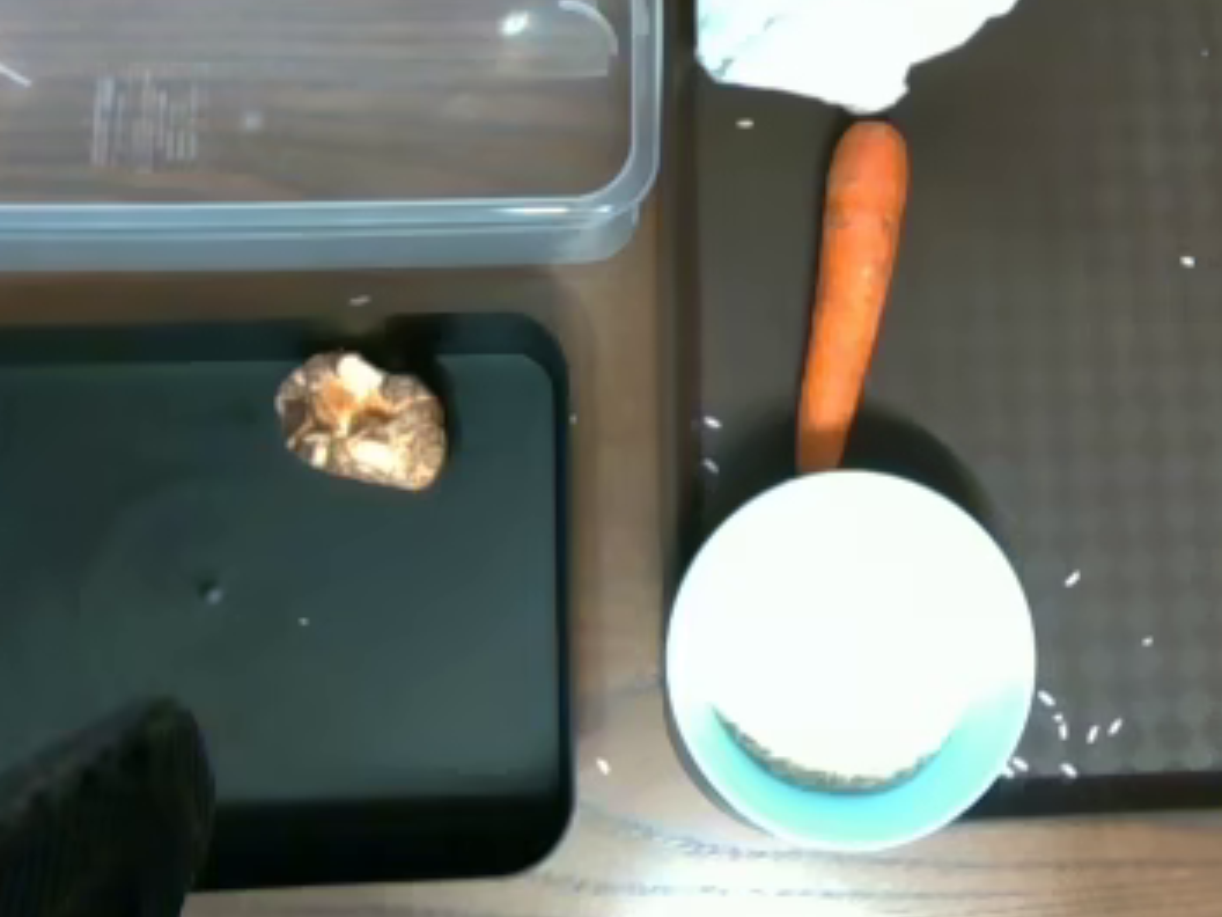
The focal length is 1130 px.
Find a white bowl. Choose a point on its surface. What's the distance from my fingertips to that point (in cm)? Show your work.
Where the fingertips would meet: at (743, 755), depth ≈ 9.5 cm
White bowl: at (827, 522), depth ≈ 37.4 cm
Forward = object depth − fingertip depth = 37.4 − 9.5 = 27.9 cm
Right of the fingertips ≈ 2.5 cm
Down from the fingertips ≈ 2.1 cm
Straight-line distance = √(forward² + right² + down²) = √(27.9² + 2.5² + 2.1²) = 28.1 cm
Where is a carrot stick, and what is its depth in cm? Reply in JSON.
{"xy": [866, 192], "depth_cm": 41.1}
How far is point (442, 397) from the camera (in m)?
0.42
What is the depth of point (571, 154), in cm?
43.3
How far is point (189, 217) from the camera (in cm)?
33.2
